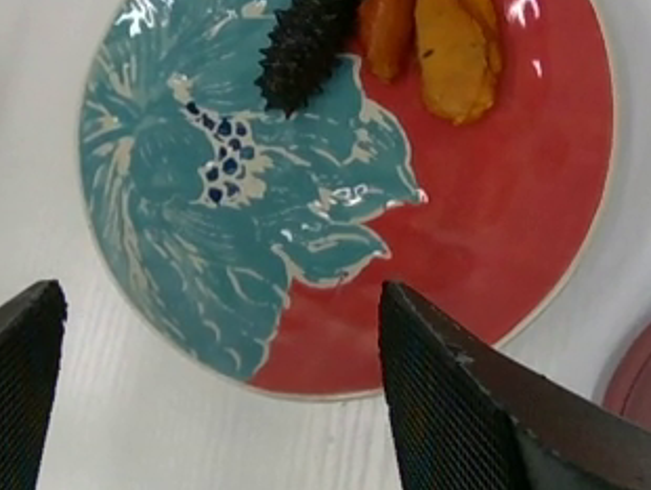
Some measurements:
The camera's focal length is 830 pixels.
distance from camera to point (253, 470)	33 cm
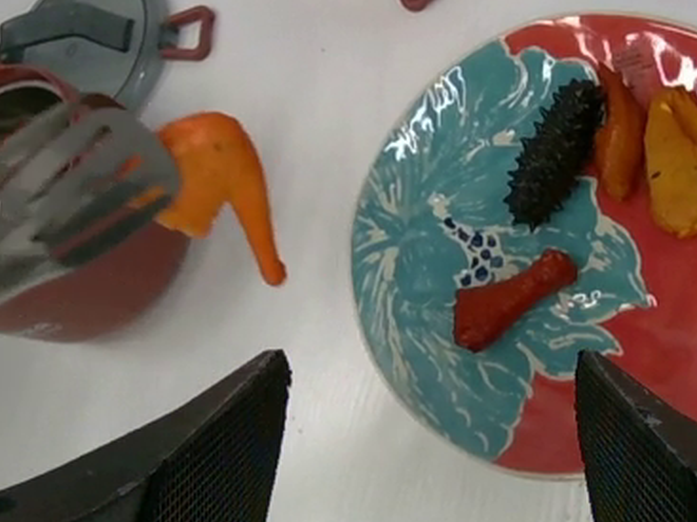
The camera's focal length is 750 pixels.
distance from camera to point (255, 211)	29 cm
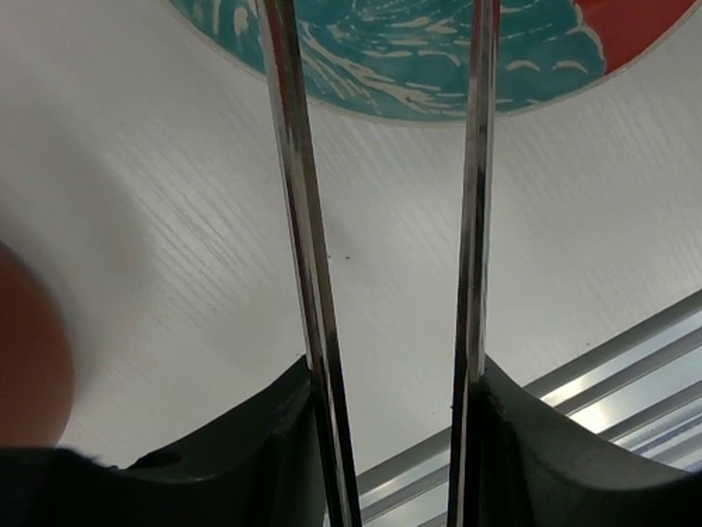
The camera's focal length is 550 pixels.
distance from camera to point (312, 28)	18 cm
